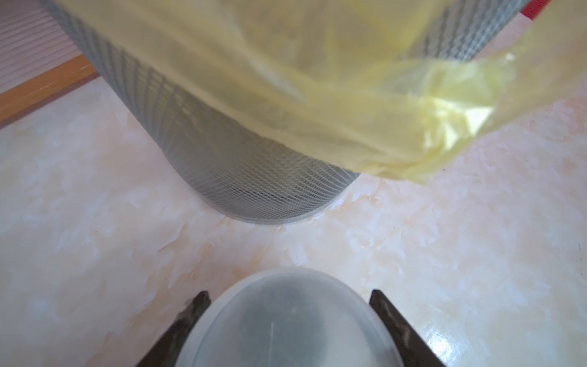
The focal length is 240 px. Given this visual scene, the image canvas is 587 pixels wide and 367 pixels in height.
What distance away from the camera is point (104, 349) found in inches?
6.43

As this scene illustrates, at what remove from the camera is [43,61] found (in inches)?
9.65

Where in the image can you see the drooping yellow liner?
(321, 89)

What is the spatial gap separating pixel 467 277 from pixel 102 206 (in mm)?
314

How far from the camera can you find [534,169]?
0.850ft

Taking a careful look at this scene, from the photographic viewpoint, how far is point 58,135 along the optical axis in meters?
0.216

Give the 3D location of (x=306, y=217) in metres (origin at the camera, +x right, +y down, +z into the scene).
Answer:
(0.011, 0.027, 0.210)

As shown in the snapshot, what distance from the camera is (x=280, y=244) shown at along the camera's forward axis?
0.201 m

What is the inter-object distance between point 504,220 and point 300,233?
19.8 centimetres

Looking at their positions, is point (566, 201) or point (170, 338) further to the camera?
point (566, 201)

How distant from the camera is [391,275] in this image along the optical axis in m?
0.201

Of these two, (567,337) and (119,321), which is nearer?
(119,321)

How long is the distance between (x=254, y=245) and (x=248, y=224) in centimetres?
1.8

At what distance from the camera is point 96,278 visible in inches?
6.98

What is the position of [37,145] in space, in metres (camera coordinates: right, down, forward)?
(-0.235, -0.033, 0.210)

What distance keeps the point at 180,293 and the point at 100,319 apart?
0.176ft

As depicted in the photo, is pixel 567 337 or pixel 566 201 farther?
pixel 566 201

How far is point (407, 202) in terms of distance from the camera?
0.228 m
